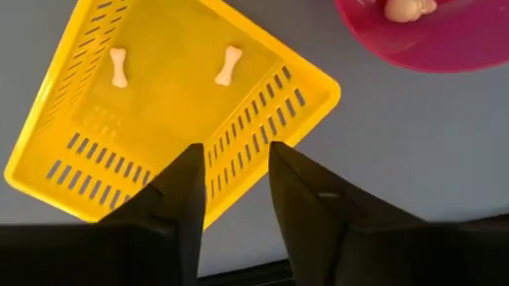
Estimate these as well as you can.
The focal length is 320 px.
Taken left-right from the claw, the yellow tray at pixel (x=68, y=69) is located 0.08 m left.
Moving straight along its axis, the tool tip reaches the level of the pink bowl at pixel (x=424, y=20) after 0.08 m.
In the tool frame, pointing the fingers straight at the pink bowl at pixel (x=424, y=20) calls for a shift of 0.10 m right and 0.04 m up.
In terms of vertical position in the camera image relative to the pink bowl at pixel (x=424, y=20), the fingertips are further down.
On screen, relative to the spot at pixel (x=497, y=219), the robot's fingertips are higher.
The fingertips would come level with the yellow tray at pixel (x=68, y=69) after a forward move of 0.05 m.
